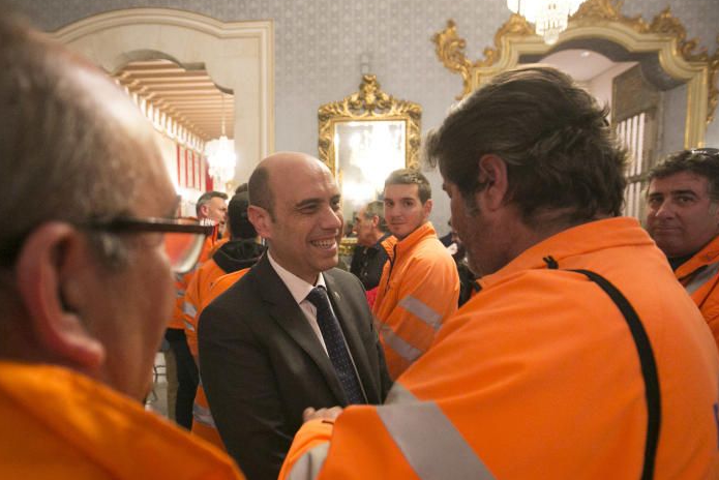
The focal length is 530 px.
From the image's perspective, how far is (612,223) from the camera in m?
1.11

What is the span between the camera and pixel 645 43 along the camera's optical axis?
661 centimetres

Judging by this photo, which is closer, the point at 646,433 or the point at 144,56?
the point at 646,433

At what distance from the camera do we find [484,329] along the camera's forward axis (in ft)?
2.87

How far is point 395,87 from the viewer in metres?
6.52

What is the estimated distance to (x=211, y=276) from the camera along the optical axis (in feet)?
11.1

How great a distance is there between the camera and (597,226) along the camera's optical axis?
1.11 metres

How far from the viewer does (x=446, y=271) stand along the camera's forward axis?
3210 millimetres

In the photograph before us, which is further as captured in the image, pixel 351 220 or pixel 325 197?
pixel 351 220

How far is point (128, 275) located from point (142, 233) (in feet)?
0.15

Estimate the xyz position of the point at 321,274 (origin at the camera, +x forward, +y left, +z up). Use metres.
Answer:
(2.06, 0.15, -0.14)

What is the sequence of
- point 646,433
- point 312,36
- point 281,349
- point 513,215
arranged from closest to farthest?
point 646,433
point 513,215
point 281,349
point 312,36

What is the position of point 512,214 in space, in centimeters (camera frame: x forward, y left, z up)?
(121, -33, 5)

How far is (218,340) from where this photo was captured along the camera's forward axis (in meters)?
1.63

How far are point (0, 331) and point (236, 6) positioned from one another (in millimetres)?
6852

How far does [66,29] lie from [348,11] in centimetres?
347

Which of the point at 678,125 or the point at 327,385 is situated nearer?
the point at 327,385

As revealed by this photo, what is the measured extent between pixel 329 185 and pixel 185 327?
2.08 meters

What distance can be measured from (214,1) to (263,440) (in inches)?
247

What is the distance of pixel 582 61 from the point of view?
999 centimetres

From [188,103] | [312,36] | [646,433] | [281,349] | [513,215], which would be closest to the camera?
[646,433]

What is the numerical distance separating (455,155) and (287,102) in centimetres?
558

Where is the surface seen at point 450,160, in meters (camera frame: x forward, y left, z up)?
(1.27, -0.20, 0.18)
